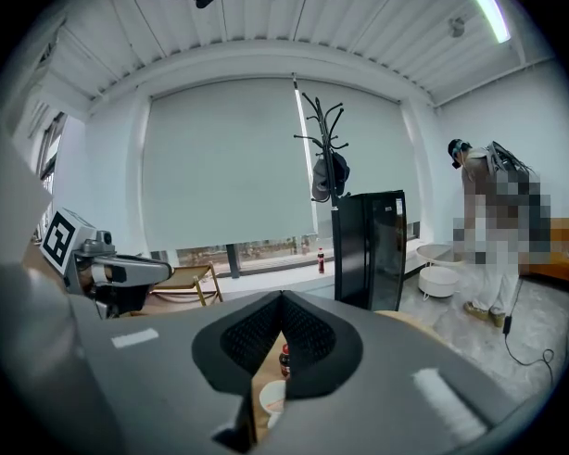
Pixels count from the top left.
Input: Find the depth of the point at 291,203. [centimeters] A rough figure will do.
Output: ~127 centimeters
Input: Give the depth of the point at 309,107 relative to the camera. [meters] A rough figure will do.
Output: ~1.19 meters
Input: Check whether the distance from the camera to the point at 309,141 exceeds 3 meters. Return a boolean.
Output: false
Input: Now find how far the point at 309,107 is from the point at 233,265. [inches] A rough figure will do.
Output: ~71 inches
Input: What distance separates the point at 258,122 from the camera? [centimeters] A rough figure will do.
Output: ~114 centimeters
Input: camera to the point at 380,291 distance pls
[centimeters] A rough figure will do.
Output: ~81 centimeters
